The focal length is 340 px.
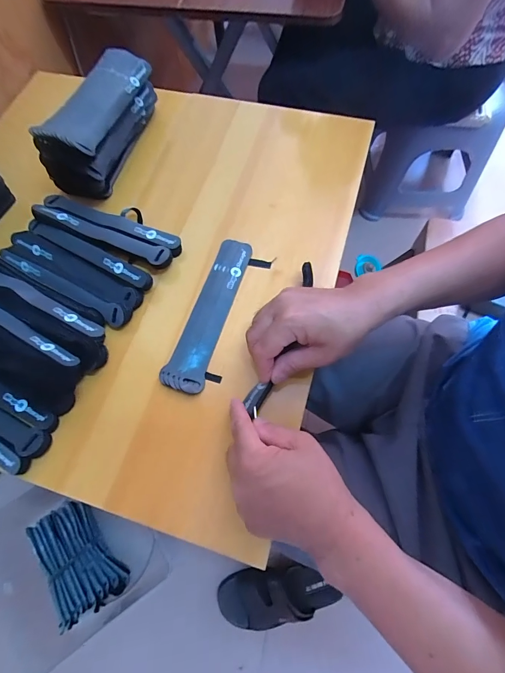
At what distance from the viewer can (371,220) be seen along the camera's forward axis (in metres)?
1.03

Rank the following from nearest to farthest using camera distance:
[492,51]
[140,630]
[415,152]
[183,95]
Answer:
[183,95] < [492,51] < [415,152] < [140,630]

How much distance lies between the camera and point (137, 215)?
45.9cm

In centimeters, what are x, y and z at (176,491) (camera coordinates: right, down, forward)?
(-7.4, 15.1, 33.0)

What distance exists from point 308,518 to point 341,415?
0.28m

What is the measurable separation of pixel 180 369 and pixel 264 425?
11.7 centimetres

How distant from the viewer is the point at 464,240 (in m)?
0.35

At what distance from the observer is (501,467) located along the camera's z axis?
272mm

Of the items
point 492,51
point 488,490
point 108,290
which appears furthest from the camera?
point 492,51

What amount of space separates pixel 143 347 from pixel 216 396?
10.6cm

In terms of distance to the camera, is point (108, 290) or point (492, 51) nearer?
point (108, 290)

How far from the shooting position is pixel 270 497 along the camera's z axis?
26.4 centimetres

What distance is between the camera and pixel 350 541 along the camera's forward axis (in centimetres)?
24.5

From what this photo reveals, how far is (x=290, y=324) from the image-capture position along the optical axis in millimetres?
309

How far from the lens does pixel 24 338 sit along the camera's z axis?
0.36 m

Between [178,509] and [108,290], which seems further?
[108,290]

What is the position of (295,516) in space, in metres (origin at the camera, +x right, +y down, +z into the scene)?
(0.032, 0.136, 0.256)

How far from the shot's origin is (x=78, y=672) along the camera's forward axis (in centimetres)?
84.4

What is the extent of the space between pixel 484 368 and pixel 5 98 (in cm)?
85.4

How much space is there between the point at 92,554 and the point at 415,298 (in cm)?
78.9

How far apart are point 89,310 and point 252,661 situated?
1.08 meters

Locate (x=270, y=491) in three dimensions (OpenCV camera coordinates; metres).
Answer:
(0.014, 0.120, 0.264)
